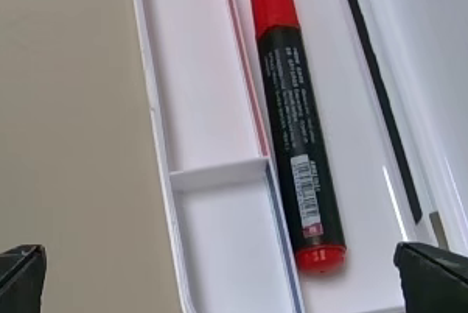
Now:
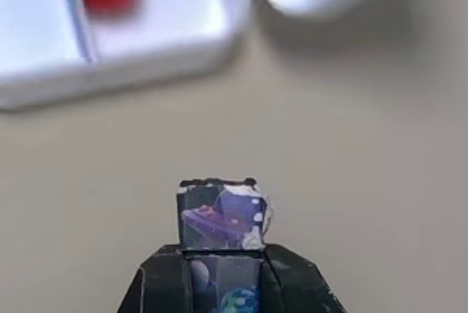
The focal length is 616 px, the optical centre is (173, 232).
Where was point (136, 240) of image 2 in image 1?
out of view
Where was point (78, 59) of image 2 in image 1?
out of view
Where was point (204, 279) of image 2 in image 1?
out of view
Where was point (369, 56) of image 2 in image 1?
out of view
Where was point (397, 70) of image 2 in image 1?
out of view
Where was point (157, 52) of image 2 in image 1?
out of view
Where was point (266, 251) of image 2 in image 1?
on the gripper
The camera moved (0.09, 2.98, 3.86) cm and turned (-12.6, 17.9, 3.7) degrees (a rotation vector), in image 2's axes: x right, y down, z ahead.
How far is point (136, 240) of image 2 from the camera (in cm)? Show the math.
In image 1: out of view, so can't triangulate
Depth by eye ~ 17.4 cm
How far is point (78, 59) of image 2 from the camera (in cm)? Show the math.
In image 1: out of view, so can't triangulate
Depth by eye ~ 17.0 cm
